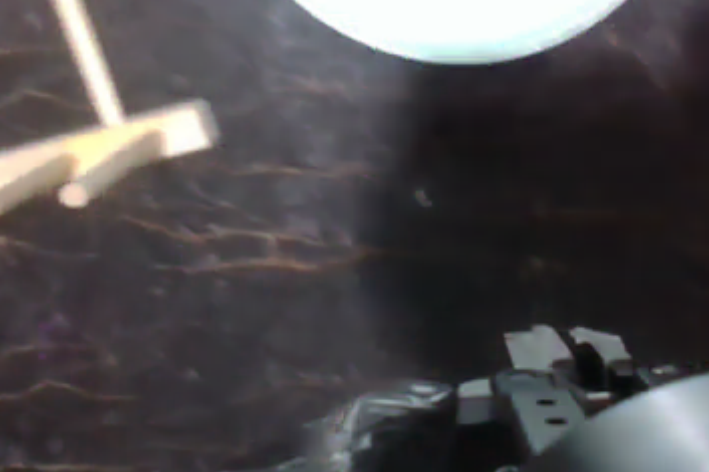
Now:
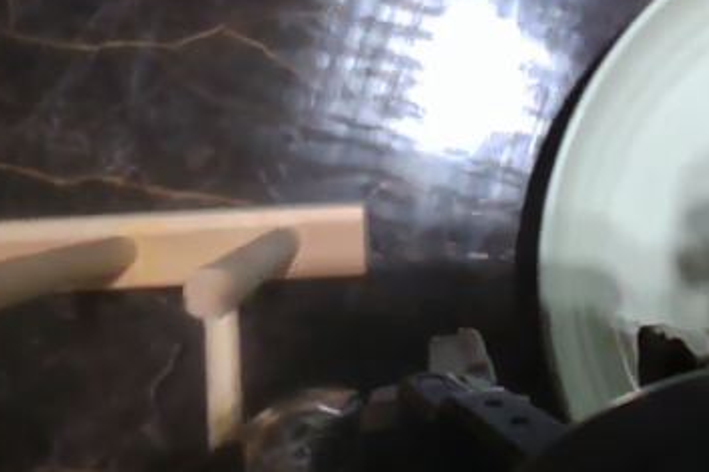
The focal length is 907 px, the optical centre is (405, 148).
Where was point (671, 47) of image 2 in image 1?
out of view
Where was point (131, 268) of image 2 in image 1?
out of view
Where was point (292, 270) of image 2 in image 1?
out of view
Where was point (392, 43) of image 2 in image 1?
out of view
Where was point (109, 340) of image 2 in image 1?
out of view
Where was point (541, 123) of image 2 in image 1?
out of view
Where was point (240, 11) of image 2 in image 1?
out of view
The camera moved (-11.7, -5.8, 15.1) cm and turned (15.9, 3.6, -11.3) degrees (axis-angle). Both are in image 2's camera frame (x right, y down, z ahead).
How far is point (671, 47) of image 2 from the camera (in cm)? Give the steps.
Match in image 1: out of view, so can't triangulate
Estimated depth ~ 25.5 cm
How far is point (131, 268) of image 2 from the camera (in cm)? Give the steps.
Match in image 1: out of view, so can't triangulate
Estimated depth ~ 23.6 cm
